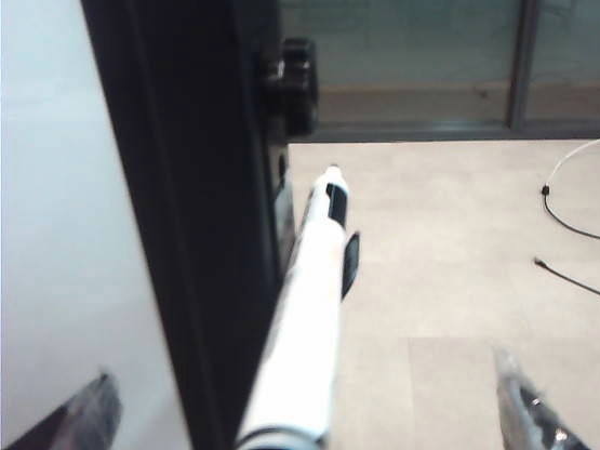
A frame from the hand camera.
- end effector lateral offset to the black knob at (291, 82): left 5 millimeters
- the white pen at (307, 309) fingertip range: 20 millimeters
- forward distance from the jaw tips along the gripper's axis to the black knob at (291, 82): 42 millimeters
